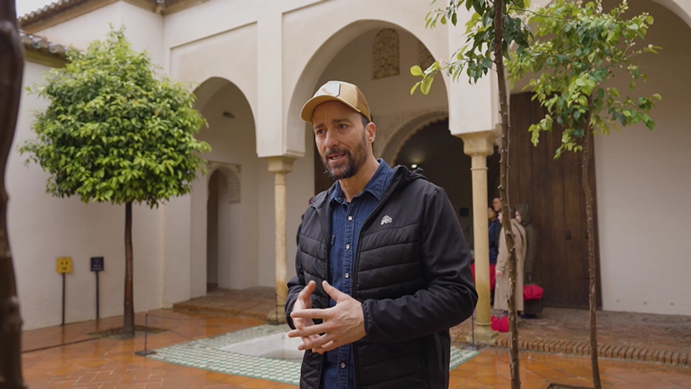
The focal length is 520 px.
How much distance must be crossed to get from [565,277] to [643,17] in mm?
5123

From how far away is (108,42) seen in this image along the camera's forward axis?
7.37 m

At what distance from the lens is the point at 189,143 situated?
279 inches

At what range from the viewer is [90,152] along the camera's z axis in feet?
21.8

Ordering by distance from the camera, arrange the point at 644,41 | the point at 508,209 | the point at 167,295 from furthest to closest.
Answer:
1. the point at 167,295
2. the point at 644,41
3. the point at 508,209

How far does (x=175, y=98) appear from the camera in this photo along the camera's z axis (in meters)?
7.36

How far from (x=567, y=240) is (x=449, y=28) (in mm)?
3788

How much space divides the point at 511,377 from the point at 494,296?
5.00 metres

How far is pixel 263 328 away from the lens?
7.54m

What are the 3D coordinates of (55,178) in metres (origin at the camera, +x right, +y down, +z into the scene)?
(-4.15, -0.23, 7.40)

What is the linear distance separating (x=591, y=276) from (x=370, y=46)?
7.14 metres

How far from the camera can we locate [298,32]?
7.97 metres

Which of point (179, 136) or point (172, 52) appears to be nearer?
point (179, 136)

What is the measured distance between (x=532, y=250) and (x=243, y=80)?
17.4 feet

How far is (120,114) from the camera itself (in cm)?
673

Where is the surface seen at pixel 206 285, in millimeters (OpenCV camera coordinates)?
(-3027, 1981, 11289)

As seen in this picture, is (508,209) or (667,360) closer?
(508,209)

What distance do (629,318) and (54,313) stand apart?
8452 millimetres

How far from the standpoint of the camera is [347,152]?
68.9 inches

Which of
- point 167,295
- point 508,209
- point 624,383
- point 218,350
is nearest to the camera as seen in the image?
point 508,209

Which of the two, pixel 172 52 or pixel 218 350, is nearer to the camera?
pixel 218 350

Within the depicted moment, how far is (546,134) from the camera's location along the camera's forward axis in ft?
26.9

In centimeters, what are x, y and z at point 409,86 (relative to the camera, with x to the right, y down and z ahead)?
(119, -201, 967)
